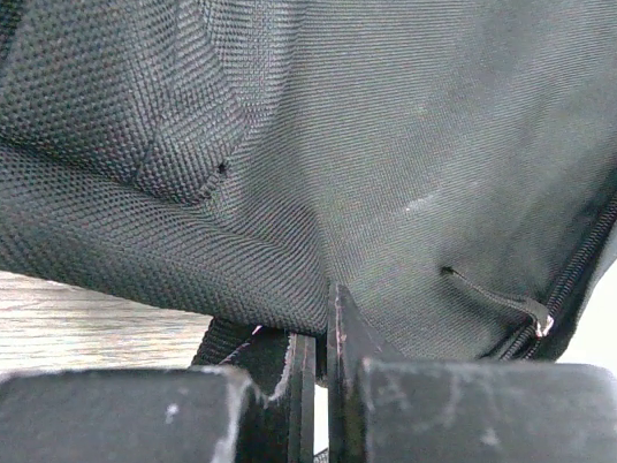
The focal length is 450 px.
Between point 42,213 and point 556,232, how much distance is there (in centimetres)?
21.1

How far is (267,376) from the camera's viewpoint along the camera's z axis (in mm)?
76

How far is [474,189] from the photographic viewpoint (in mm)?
178

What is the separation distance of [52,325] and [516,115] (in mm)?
178

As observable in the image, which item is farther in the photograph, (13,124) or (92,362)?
(92,362)

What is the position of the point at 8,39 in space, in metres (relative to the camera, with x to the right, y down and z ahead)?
(-0.050, -0.032, 0.078)

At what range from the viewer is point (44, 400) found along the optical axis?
0.109ft

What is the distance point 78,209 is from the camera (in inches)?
3.28

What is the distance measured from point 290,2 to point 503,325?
16.2 cm

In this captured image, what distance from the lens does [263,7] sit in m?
0.109

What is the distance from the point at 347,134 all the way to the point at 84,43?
83 millimetres

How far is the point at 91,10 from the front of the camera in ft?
0.265

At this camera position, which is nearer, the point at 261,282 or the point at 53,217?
the point at 53,217

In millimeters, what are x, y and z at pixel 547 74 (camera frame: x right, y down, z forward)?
(101, -66, 186)

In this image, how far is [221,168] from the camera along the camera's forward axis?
0.109 meters

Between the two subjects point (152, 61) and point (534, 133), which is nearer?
point (152, 61)

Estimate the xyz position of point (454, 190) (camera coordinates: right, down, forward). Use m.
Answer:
(0.056, -0.016, 0.173)

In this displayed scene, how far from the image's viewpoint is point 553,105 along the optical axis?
192 millimetres

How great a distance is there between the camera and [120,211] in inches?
3.49

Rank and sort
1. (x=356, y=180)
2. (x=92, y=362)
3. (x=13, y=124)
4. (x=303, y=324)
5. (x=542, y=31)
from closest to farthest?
(x=13, y=124)
(x=303, y=324)
(x=92, y=362)
(x=356, y=180)
(x=542, y=31)

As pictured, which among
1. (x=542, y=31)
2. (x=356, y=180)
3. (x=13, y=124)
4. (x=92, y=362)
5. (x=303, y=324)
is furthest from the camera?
(x=542, y=31)

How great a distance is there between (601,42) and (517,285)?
116 millimetres
